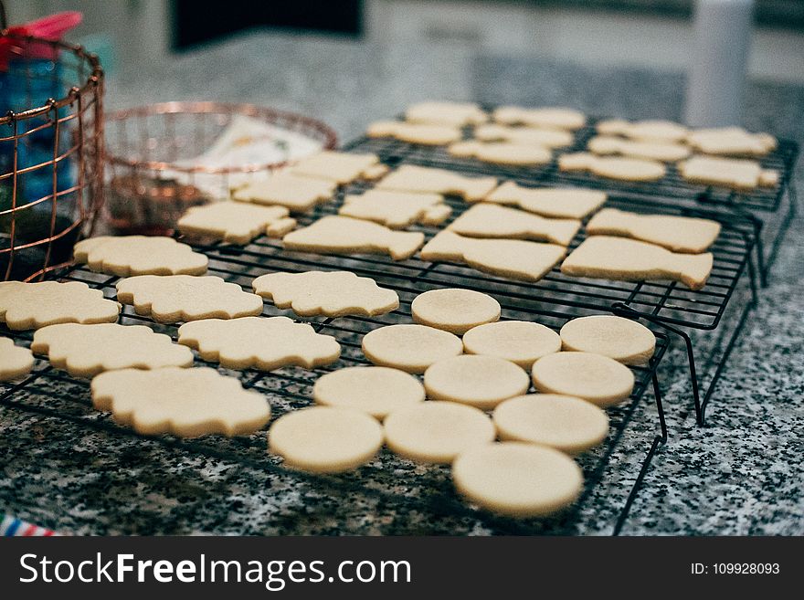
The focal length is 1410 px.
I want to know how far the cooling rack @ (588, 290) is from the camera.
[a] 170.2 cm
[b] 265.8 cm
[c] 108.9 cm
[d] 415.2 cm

c

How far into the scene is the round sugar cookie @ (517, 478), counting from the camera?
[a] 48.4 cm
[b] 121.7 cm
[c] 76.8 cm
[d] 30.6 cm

c

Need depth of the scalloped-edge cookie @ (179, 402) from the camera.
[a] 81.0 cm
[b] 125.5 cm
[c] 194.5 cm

a

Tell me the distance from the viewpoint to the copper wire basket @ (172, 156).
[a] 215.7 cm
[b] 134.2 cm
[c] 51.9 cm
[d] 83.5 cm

b

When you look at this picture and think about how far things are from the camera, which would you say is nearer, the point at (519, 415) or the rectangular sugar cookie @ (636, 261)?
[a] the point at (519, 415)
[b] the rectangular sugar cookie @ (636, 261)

a

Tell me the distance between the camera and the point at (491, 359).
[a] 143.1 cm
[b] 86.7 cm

b

